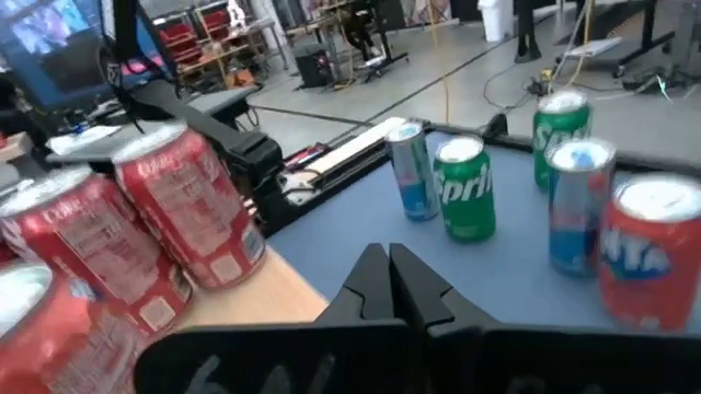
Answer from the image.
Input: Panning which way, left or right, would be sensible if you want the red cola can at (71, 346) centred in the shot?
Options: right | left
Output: left
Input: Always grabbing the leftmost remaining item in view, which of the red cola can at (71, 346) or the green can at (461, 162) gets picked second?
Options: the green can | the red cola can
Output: the green can
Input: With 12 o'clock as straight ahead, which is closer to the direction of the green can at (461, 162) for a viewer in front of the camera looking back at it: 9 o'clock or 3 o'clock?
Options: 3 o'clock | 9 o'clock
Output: 9 o'clock
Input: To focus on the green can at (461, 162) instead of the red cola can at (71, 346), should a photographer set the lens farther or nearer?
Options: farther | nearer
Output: farther
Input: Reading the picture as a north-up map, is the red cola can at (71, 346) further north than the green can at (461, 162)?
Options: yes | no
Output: no
